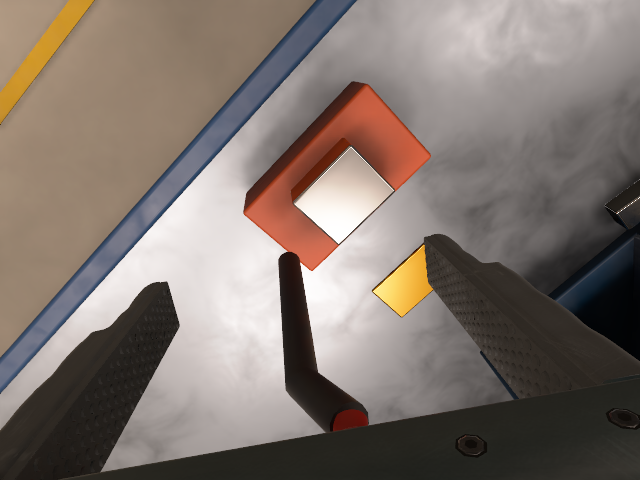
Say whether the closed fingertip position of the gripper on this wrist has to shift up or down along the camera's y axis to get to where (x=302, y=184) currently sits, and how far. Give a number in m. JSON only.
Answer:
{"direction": "up", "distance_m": 0.062}

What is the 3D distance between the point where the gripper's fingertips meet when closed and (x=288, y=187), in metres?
0.153

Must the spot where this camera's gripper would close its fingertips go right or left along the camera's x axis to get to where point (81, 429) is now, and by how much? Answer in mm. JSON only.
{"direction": "left", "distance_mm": 55}

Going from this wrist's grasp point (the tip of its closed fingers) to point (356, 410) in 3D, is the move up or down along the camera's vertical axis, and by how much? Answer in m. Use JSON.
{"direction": "down", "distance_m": 0.040}

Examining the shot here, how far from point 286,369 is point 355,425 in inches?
2.30

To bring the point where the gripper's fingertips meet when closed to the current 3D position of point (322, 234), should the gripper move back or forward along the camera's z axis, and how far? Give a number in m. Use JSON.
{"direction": "forward", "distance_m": 0.157}

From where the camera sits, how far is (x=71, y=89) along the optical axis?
1.119 metres

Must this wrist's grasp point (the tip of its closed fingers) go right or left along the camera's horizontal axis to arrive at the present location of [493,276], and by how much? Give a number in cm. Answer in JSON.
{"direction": "right", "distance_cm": 6.8}

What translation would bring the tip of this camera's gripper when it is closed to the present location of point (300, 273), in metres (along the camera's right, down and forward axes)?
(-0.003, 0.002, 0.080)

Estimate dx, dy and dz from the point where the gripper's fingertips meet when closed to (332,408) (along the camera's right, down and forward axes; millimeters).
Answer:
(14, 40, -53)

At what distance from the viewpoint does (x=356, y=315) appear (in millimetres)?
468

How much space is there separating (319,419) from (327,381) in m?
0.019

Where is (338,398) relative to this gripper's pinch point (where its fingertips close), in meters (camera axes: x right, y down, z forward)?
(0.016, 0.038, -0.049)

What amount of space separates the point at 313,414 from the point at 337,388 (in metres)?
0.013

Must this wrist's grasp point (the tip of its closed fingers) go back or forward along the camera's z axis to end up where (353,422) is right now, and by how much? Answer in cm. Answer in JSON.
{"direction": "back", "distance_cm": 5.9}

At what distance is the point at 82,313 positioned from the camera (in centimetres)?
43.2

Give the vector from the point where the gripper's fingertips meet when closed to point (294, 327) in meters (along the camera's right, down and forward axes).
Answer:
(-0.004, 0.025, 0.016)

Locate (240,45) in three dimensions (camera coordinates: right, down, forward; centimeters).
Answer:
(-20.6, -50.3, 112.5)

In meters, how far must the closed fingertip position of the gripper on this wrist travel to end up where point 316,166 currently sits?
0.147

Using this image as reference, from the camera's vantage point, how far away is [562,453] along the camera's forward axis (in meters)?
0.063
